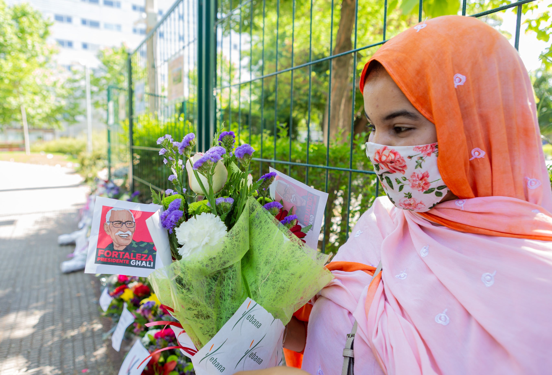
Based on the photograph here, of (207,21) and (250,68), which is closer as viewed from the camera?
(250,68)

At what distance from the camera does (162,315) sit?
7.30 ft

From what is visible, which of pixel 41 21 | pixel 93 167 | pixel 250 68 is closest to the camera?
pixel 250 68

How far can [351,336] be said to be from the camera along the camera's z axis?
912 mm

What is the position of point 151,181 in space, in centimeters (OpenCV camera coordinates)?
(-167, -9, 446)

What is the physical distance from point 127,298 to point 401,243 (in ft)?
7.47

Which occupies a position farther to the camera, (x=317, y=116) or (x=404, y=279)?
(x=317, y=116)

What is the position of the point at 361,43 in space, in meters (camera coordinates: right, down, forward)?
(1.82, -3.08, 7.07)

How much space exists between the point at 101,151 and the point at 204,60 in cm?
1077

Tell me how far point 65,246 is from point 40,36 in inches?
833

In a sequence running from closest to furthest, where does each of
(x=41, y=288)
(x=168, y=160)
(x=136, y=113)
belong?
(x=168, y=160) < (x=41, y=288) < (x=136, y=113)

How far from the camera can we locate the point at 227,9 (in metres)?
4.14

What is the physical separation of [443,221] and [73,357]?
10.0ft

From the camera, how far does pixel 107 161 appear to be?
388 inches

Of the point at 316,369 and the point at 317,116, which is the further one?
the point at 317,116

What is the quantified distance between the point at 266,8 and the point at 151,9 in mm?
2165

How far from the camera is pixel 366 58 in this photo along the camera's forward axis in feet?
20.6

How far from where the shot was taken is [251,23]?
2143 mm

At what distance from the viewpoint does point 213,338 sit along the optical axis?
2.67 feet

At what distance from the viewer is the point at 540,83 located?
2.18 m

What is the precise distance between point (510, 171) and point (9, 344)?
3699 millimetres

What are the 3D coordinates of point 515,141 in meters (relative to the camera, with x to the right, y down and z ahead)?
(0.59, -0.11, 0.81)

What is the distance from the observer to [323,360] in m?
1.00
